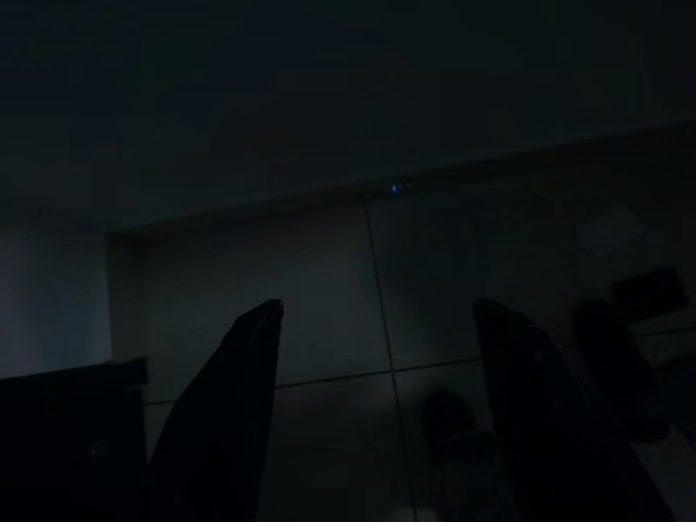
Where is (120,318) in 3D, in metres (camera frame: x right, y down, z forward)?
(-0.349, 0.087, 0.666)

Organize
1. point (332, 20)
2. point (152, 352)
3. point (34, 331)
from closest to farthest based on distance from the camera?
point (332, 20) → point (34, 331) → point (152, 352)

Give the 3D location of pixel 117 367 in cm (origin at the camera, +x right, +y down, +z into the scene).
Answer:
(-34.0, 15.6, 64.1)

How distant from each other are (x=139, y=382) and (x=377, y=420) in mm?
373

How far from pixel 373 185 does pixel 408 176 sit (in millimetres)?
51

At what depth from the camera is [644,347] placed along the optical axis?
2.028 ft

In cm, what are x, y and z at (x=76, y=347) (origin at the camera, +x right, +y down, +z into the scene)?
(-37.3, 11.8, 59.5)

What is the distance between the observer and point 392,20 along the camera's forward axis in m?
0.307

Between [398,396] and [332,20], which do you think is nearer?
[332,20]

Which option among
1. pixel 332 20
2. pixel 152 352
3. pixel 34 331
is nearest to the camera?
pixel 332 20

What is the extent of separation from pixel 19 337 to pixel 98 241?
0.186 metres

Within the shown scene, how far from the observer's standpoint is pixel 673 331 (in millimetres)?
617

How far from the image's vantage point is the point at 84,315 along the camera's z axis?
615 millimetres

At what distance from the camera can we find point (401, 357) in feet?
2.151

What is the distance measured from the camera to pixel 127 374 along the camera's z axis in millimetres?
659

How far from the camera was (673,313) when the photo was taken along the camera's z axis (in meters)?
0.621

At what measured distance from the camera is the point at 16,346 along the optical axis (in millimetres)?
509

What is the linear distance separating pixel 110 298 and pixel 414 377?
0.467 metres

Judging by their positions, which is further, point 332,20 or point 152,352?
point 152,352

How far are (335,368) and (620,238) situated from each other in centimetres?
46.5

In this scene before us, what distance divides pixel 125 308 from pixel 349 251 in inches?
14.17

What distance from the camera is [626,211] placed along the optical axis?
25.76 inches

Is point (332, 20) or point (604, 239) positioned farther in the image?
point (604, 239)
